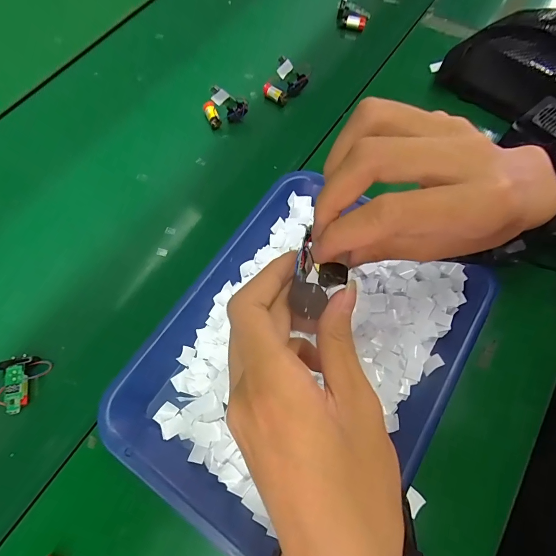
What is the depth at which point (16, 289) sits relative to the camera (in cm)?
49.0

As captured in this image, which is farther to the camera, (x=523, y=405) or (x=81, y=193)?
(x=81, y=193)

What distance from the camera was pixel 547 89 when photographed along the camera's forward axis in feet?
1.322

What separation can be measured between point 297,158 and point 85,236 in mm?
369

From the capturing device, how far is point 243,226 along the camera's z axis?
34.9 cm

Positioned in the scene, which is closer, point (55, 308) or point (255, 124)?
point (255, 124)

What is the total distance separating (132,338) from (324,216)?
0.495 metres

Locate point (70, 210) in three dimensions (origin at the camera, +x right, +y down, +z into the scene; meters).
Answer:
(-0.335, -0.110, 0.525)

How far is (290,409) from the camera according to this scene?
0.393 ft

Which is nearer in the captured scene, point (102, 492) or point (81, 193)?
point (102, 492)

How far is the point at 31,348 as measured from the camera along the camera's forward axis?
0.479m

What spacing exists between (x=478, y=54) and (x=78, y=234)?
25.15 inches

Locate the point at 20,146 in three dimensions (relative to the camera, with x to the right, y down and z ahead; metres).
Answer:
(-0.397, -0.203, 0.500)

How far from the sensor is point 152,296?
0.574 m

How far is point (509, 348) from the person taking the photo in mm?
322

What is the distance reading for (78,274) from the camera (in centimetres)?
53.8

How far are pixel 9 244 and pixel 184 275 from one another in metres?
0.260

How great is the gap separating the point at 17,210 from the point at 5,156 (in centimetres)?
8.2

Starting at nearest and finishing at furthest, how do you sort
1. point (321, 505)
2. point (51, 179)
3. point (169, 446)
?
point (321, 505)
point (169, 446)
point (51, 179)

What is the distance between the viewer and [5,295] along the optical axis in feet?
1.575

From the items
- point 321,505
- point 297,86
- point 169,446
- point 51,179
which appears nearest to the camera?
point 321,505

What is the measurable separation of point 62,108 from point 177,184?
20.0cm

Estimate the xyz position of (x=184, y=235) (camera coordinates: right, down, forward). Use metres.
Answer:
(-0.164, -0.075, 0.571)
